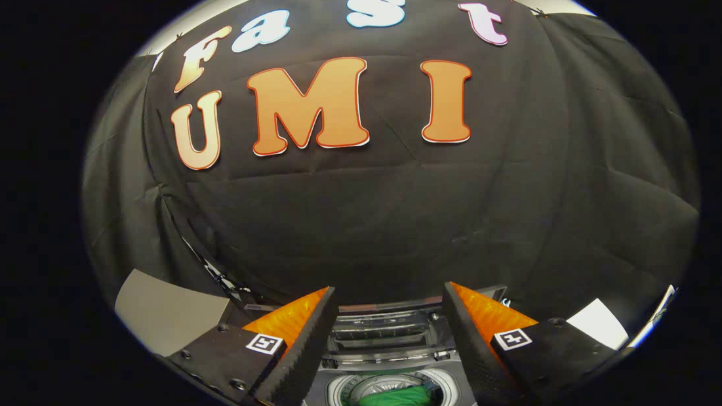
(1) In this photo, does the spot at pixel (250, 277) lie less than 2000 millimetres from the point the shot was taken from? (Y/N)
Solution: Y.
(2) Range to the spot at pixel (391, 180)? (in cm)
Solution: Roughly 69.5 centimetres.
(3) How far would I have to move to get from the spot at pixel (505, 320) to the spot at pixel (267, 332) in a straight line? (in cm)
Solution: Roughly 12.4 centimetres.
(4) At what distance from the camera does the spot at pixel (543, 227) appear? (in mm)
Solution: Roughly 697 millimetres.
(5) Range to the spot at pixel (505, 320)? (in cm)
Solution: Roughly 7.7 centimetres.
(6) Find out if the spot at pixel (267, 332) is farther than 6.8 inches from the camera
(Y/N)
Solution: N.
